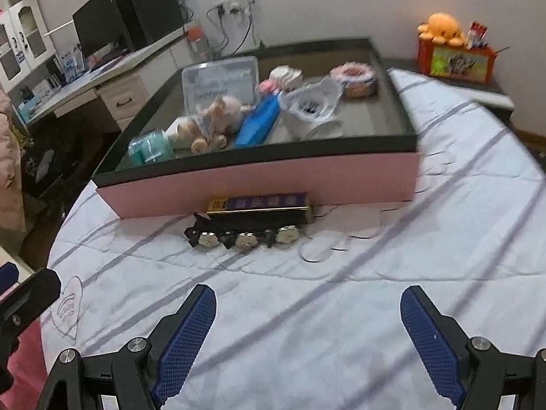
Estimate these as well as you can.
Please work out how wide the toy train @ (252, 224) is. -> approximately 3.8 cm
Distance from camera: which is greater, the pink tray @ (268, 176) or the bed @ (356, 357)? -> the pink tray
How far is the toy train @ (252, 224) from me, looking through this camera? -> approximately 19.1 cm
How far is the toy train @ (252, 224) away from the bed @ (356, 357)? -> approximately 11.2 cm
